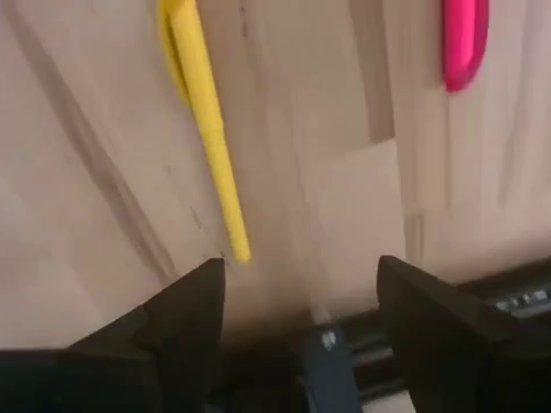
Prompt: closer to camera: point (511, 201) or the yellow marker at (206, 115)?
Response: the yellow marker at (206, 115)

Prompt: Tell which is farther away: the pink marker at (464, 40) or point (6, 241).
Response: point (6, 241)

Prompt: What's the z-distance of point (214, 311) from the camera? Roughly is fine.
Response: 9 centimetres

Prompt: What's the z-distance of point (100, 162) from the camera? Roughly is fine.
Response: 17 centimetres

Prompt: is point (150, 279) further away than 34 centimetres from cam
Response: no

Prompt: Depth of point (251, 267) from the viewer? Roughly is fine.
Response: 22 centimetres

